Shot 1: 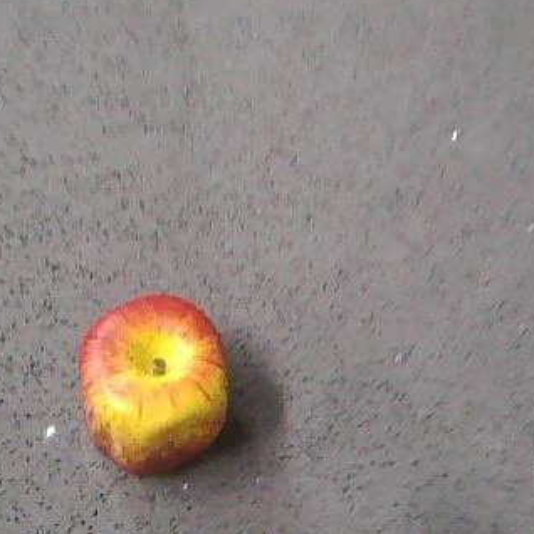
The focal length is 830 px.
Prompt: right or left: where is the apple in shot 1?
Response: left

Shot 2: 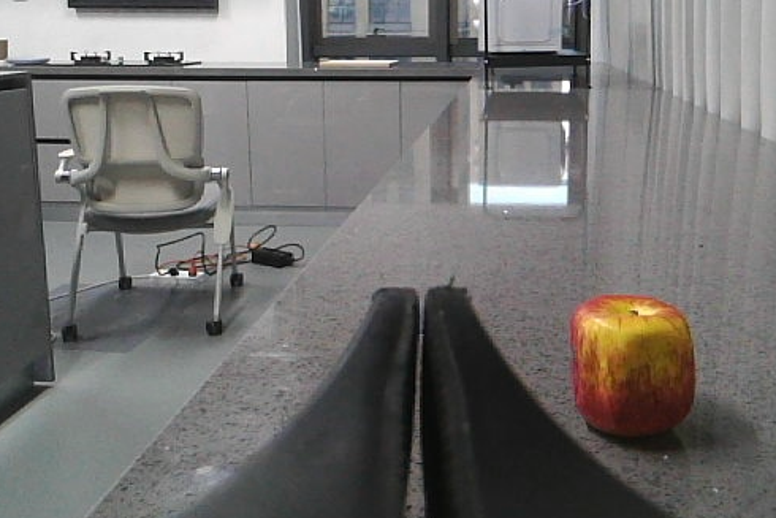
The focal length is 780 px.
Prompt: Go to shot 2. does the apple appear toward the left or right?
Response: right

